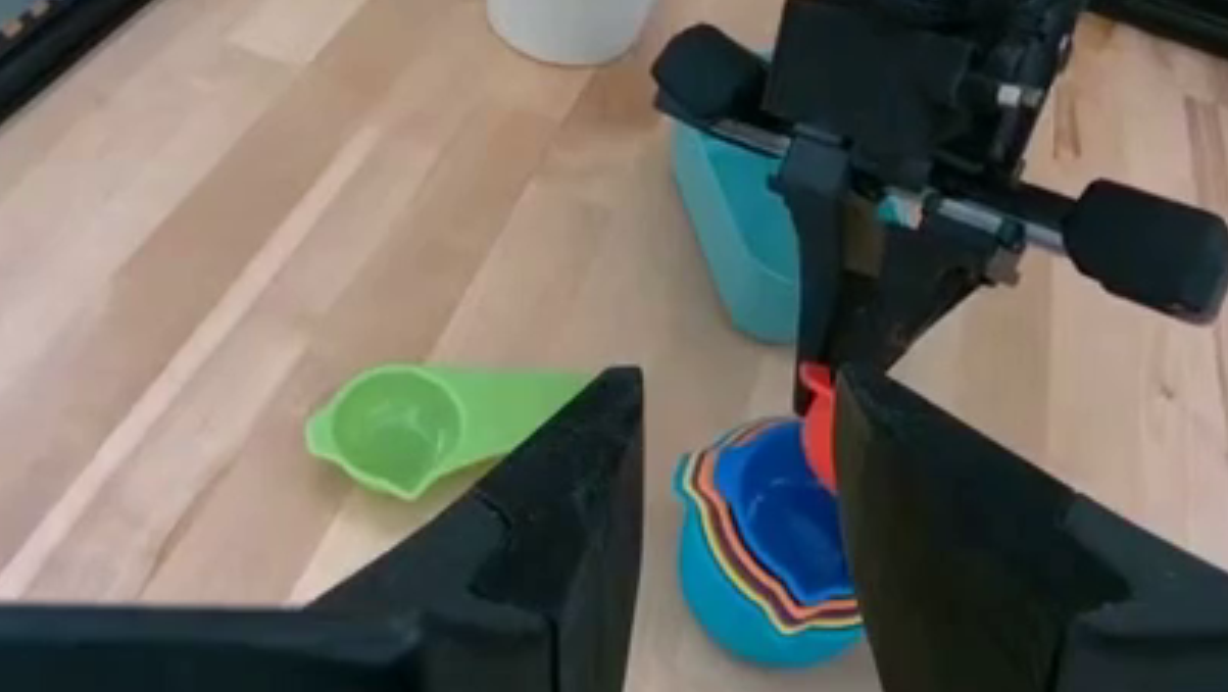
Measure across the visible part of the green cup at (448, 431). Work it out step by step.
Physical size ≈ 4.4 cm
Opposite edges: (448, 368), (448, 473)
Size in the image = 473 − 368 = 105 px
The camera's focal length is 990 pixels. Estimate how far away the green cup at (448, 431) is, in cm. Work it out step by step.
Depth = focal length × physical size ÷ size in the image = 990 × 4.4 ÷ 105 = 41.5 cm
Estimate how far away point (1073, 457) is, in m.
0.477
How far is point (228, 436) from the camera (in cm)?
40.2
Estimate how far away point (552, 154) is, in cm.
54.6
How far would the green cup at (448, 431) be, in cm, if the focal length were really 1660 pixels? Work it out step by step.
Depth = focal length × physical size ÷ size in the image = 1660 × 4.4 ÷ 105 = 69.6 cm
